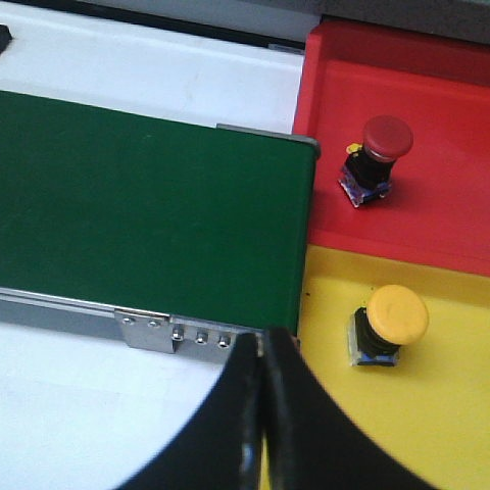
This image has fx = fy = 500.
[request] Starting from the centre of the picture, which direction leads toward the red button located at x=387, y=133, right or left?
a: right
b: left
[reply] a: right
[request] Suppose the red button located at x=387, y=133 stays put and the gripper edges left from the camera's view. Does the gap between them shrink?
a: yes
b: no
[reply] b: no
